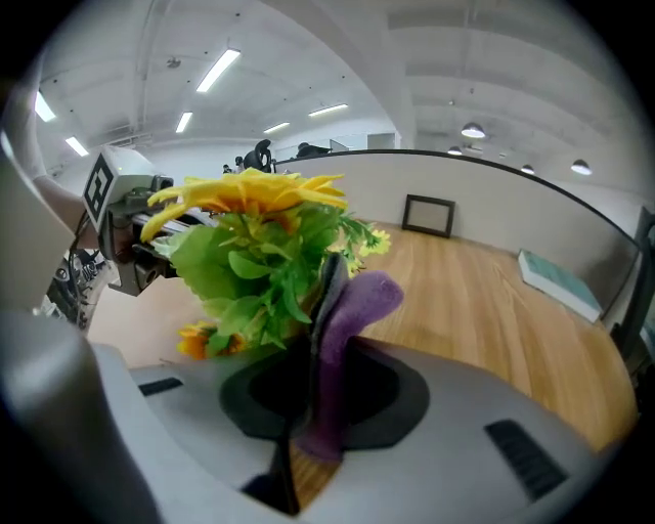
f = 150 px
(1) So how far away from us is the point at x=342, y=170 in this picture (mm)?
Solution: roughly 523 mm
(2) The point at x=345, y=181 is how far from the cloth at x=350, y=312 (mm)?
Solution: roughly 549 mm
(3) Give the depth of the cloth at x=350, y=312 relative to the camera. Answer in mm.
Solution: roughly 94 mm
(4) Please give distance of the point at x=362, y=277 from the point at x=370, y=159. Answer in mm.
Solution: roughly 508 mm
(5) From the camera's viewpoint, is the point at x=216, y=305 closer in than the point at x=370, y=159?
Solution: yes
